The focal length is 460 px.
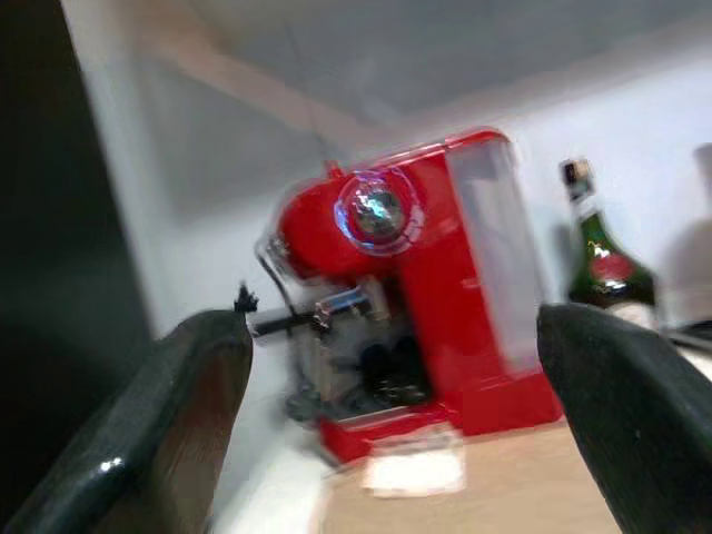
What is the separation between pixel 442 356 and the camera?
0.429 meters

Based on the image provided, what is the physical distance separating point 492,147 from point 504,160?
2.1 centimetres

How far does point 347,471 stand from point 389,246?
222mm

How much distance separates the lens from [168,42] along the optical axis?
28.88 inches

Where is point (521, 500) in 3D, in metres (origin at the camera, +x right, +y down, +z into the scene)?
(0.115, 0.164, 0.315)

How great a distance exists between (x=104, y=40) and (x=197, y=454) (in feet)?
2.877

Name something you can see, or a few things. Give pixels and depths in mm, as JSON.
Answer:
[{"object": "red coffee machine", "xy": [423, 279], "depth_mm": 429}]

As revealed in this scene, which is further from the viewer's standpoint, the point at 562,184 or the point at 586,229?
the point at 562,184

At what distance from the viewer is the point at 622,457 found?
2.79 inches

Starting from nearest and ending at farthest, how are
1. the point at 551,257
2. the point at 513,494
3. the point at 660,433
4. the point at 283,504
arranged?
the point at 660,433 → the point at 513,494 → the point at 283,504 → the point at 551,257

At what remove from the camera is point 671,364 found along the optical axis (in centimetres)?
6.4

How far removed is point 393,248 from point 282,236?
11.6 cm

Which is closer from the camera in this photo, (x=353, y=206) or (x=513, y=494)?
(x=513, y=494)

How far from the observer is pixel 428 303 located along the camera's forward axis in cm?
42.9

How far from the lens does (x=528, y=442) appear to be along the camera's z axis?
397 mm

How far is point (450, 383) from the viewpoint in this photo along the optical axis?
42.8 centimetres

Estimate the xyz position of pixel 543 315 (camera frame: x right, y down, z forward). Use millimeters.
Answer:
(40, 10, 97)

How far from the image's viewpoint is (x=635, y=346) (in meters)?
0.069
